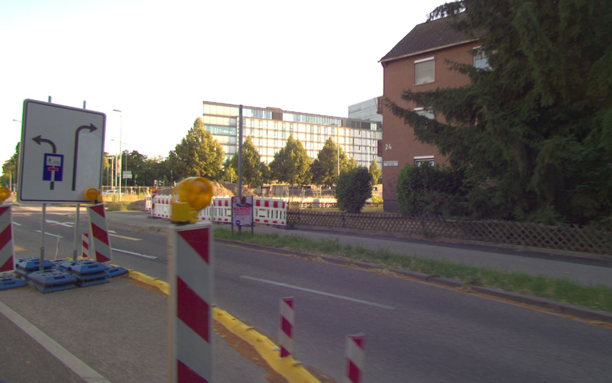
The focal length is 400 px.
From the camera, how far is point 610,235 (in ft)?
26.4

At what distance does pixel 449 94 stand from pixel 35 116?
492 inches

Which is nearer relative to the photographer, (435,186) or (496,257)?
(496,257)

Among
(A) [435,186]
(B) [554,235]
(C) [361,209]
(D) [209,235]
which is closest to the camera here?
(B) [554,235]

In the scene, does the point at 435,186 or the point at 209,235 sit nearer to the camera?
the point at 209,235

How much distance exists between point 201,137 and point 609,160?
2796 inches

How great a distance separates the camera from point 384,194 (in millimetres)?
24776

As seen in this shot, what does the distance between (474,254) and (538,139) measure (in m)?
4.64

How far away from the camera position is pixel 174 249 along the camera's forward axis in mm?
10888

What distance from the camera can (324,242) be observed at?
1037 cm

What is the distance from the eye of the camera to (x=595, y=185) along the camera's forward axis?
32.4 feet

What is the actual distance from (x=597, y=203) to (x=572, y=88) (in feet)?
11.7

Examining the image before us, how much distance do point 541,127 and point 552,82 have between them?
1439 mm

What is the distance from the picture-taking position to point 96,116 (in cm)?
714

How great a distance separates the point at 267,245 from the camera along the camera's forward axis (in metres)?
10.6

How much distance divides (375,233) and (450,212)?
2.39 m

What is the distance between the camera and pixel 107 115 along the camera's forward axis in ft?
23.9

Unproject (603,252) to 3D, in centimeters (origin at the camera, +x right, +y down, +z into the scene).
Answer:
(608, 122, 816)

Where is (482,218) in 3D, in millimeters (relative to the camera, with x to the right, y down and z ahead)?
(4912, 726, 11158)

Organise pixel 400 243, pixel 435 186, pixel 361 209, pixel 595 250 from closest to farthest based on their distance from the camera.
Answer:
pixel 595 250
pixel 400 243
pixel 435 186
pixel 361 209

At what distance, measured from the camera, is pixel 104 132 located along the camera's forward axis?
727cm

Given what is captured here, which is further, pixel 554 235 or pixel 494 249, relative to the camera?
pixel 494 249

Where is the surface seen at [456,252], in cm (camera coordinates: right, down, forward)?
(359, 140, 960)
